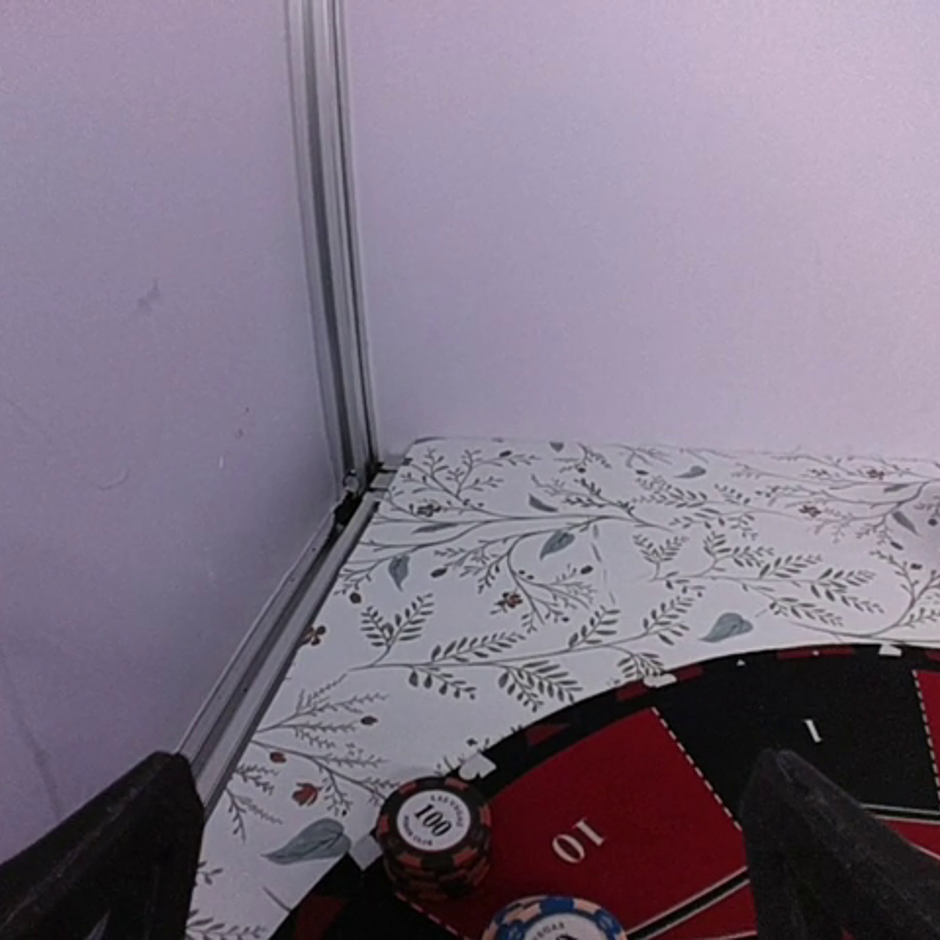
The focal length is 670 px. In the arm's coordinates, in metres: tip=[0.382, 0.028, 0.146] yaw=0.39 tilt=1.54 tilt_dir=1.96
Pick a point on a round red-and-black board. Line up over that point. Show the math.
Round red-and-black board: pixel (613, 794)
Where the gripper would land: below the image
Gap right in the image ≈ 0.050 m
Gap up in the image ≈ 0.093 m
Image right, in the arm's axes = (cos(yaw), sin(yaw)) = (cos(0.39), sin(0.39)) = (0.925, 0.380)
Image up, in the arm's axes = (-sin(yaw), cos(yaw)) = (-0.380, 0.925)
Move = gap right × image right + gap up × image up = 0.050 × (0.925, 0.380) + 0.093 × (-0.380, 0.925) = (0.011, 0.105) m
New position = tip + move = (0.382, 0.028) + (0.011, 0.105) = (0.393, 0.133) m
Length of the move = √(0.011² + 0.105²) = 0.106 m
Lined up before the move (within 0.02 m)? 0.106 ≥ 0.02, so no
